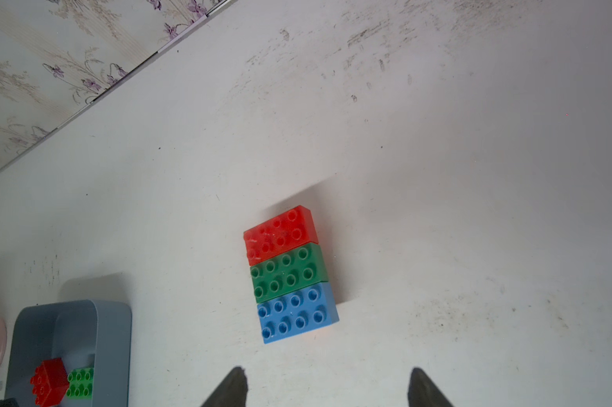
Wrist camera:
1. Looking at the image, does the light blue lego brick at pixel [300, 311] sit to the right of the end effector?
No.
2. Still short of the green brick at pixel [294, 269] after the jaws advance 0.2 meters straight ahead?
No.
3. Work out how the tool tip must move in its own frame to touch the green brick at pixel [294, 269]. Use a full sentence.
The fingertips will meet the green brick at pixel [294, 269] after a gripper-frame move of 0.024 meters left, 0.036 meters down and 0.122 meters forward.
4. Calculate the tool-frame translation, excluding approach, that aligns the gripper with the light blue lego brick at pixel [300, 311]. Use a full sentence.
Aligning the claw with the light blue lego brick at pixel [300, 311] in the end effector's frame takes 0.018 meters left and 0.060 meters down.
